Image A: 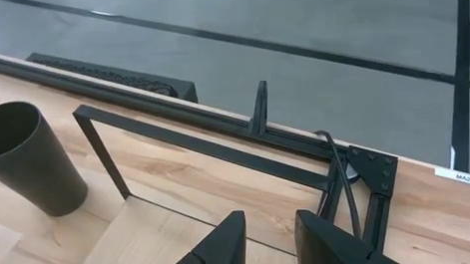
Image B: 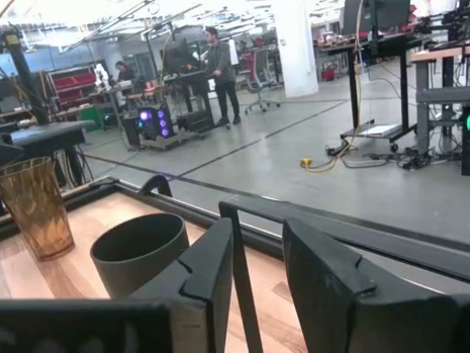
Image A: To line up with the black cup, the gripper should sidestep left.
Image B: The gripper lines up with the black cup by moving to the left.
